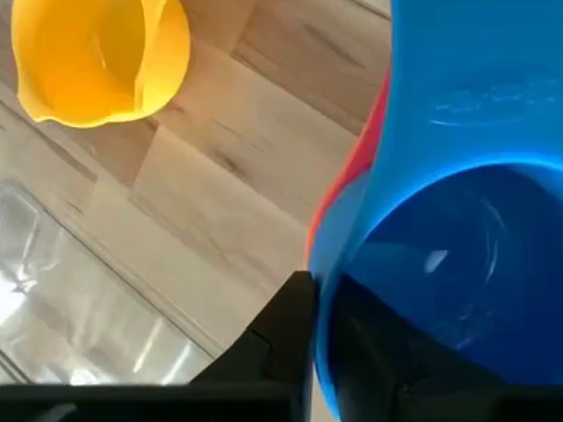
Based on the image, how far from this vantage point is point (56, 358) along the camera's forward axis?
271 millimetres

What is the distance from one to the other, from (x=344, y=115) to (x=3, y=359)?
270mm

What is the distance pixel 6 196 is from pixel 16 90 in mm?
63

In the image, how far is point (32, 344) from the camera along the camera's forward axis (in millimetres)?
277

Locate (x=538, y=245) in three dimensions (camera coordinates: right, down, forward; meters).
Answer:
(0.066, 0.009, 0.116)

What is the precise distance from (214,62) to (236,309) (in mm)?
114

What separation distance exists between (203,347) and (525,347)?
15.5cm

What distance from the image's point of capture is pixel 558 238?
11.2 cm

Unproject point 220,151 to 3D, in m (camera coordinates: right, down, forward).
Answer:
(-0.028, -0.027, 0.205)

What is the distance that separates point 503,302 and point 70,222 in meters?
0.22

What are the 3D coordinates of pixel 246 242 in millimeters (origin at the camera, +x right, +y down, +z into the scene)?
(-16, 14, 207)

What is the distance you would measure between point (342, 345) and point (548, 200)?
66 mm

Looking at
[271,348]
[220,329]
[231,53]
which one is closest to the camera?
[271,348]

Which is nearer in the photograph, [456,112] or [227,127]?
[456,112]

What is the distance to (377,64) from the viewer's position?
6.80 inches

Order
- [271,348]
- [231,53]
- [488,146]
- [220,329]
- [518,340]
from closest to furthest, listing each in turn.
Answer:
[271,348] → [488,146] → [518,340] → [231,53] → [220,329]

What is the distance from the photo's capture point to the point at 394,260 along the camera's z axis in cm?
12.2

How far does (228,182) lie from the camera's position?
20.6 centimetres

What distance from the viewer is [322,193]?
189 millimetres

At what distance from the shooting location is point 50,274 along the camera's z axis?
0.26 m

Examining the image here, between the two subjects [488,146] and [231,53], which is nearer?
[488,146]

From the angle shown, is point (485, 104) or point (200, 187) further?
point (200, 187)

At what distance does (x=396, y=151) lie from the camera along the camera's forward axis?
8.6cm
